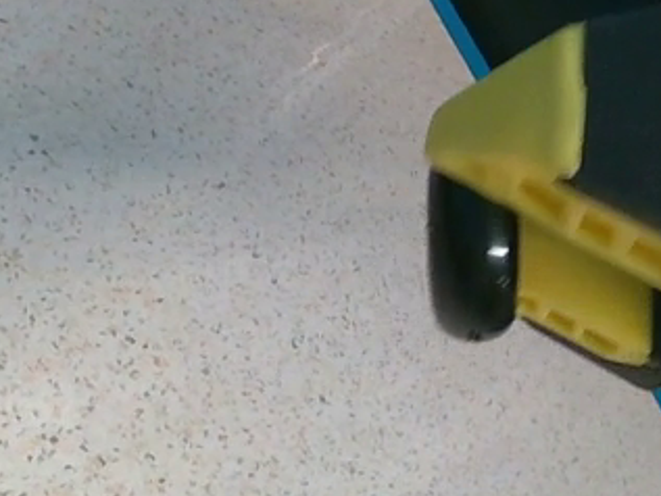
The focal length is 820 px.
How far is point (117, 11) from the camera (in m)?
0.469
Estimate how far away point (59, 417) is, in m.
0.314
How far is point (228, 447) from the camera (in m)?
0.362
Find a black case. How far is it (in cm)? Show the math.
Position in the image: (474, 261)
Opposite edges: (428, 256), (518, 256)
Span in the image = 518 - 428 = 90 px
Physical span ≈ 1.9 cm
Depth = focal length · physical span / span in the image = 820 · 1.9 / 90 = 17.3 cm
